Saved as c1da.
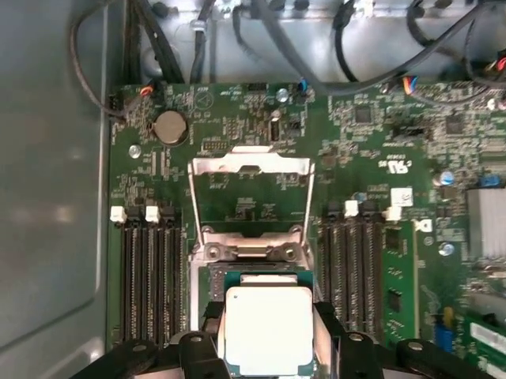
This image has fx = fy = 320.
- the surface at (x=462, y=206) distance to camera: 20 cm.
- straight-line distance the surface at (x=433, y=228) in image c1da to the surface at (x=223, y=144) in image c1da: 14 cm.
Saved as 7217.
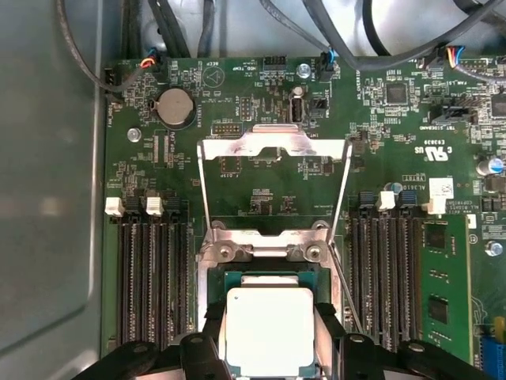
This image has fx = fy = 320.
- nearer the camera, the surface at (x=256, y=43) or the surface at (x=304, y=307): The surface at (x=304, y=307).
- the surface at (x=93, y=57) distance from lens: 17 cm.
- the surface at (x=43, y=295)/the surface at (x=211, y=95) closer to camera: The surface at (x=43, y=295).
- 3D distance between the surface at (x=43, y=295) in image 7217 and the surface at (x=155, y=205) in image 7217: 6 cm.
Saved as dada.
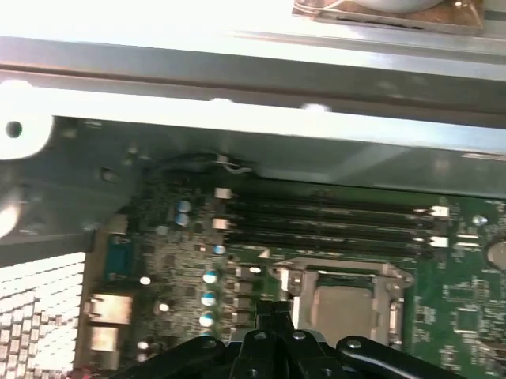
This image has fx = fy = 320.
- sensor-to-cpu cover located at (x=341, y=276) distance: 22 cm.
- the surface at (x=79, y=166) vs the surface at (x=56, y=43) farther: The surface at (x=79, y=166).
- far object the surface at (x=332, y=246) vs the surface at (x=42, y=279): The surface at (x=332, y=246).
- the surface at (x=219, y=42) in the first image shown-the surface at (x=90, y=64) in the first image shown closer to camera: The surface at (x=90, y=64) in the first image shown.
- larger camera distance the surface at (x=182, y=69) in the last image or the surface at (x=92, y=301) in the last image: The surface at (x=92, y=301) in the last image.
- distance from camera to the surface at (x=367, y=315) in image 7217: 16 cm.
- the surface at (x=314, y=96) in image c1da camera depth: 20 cm.
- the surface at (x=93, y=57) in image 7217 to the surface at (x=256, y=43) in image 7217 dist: 9 cm.
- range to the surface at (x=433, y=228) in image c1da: 19 cm.
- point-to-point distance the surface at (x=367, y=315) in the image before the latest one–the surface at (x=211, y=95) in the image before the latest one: 15 cm.
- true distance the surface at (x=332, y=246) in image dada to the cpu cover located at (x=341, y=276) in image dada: 2 cm.
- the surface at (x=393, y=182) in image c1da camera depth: 20 cm.
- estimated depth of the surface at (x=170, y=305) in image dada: 21 cm.
